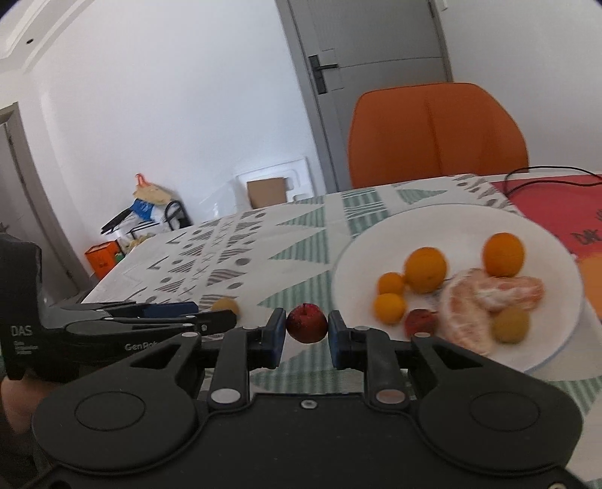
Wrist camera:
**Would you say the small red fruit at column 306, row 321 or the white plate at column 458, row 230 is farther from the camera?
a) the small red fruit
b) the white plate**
b

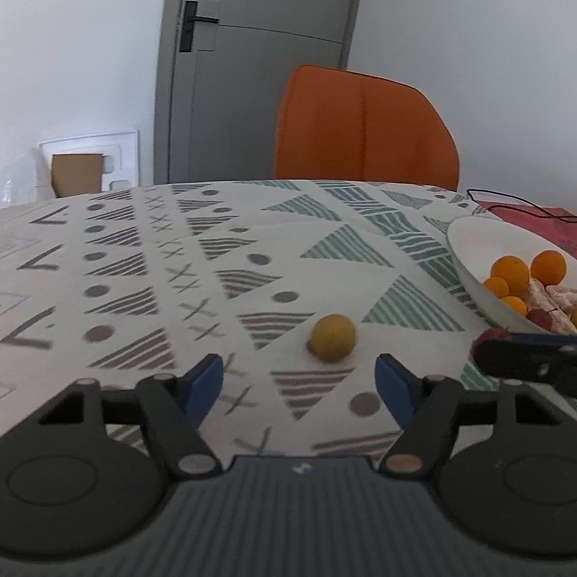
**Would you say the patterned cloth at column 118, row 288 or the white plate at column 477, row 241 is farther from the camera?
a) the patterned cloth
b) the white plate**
b

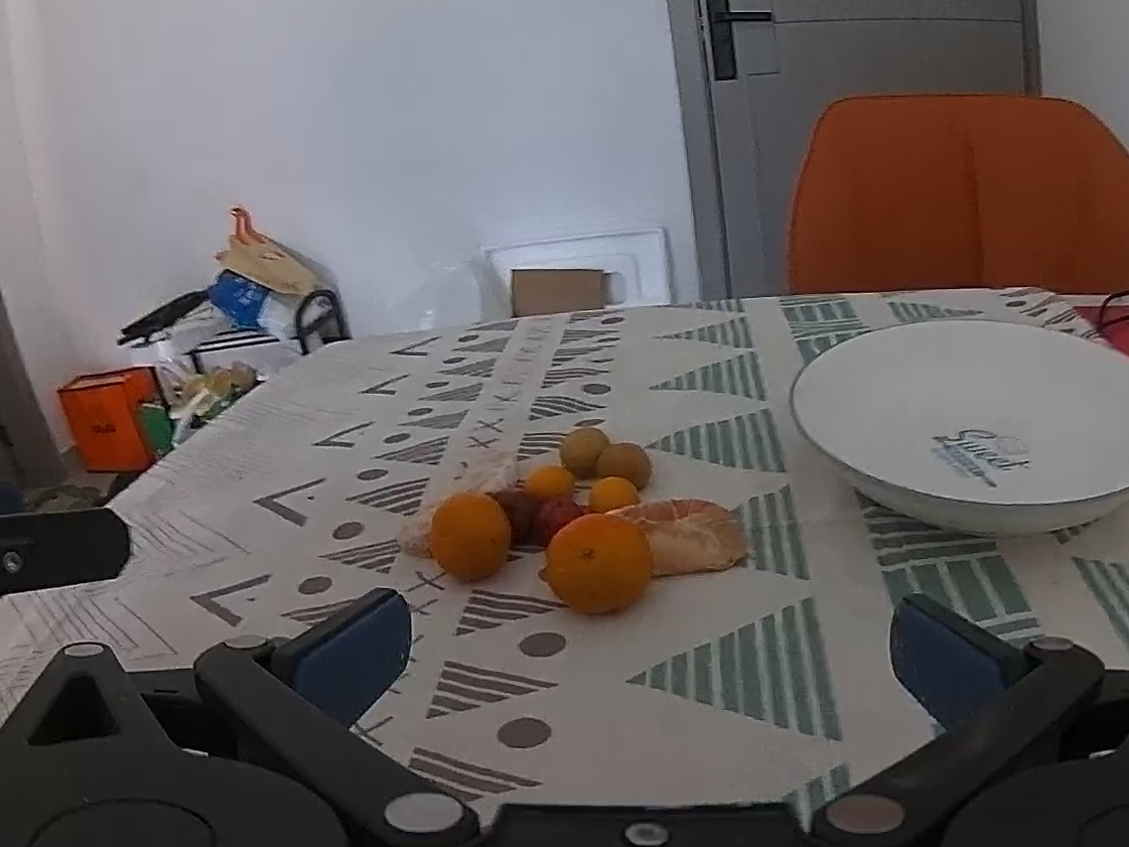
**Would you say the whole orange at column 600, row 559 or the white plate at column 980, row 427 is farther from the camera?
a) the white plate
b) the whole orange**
a

